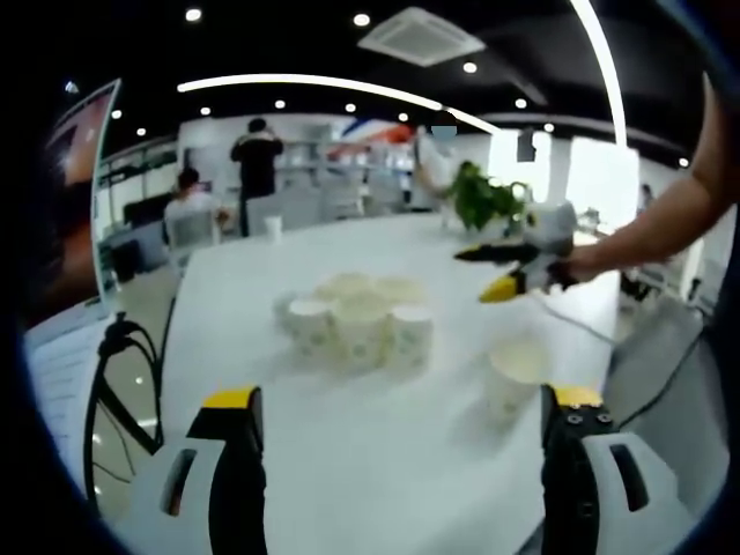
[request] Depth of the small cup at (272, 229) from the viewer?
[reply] 0.86 meters
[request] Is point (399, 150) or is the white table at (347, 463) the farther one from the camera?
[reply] point (399, 150)
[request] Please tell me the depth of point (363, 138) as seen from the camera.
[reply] 4.85 meters
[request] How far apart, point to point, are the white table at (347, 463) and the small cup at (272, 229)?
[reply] 0.89 meters
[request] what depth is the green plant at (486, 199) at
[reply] 0.81 meters
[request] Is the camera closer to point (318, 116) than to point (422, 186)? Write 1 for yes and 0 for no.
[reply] 0
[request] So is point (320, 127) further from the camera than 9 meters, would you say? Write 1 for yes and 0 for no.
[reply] 0
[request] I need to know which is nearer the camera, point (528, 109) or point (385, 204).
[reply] point (385, 204)
